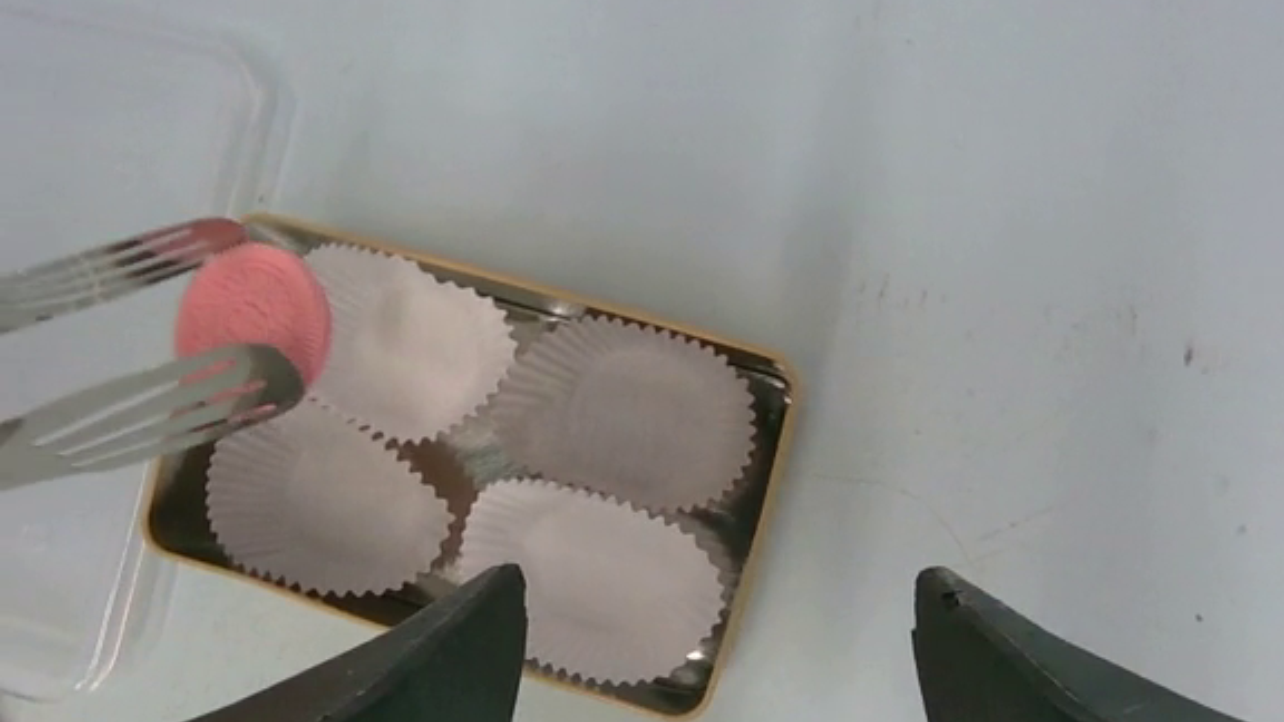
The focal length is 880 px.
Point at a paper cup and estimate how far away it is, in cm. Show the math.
Pixel: (631, 413)
Edge pixels: (510, 374), (750, 449)
Span in pixels = √((750 - 510)² + (449 - 374)²) = 251 px
Physical span ≈ 8.3 cm
Depth = focal length · physical span / span in pixels = 880 · 8.3 / 251 = 29.1 cm
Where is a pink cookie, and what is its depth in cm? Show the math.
Pixel: (255, 293)
Edge pixels: (185, 291), (331, 324)
Span in pixels = √((331 - 185)² + (324 - 291)²) = 150 px
Physical span ≈ 3.9 cm
Depth = focal length · physical span / span in pixels = 880 · 3.9 / 150 = 22.9 cm
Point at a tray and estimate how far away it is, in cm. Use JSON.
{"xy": [174, 520], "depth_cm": 28.2}
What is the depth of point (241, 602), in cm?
32.3
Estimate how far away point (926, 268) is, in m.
0.302
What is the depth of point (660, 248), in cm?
31.1
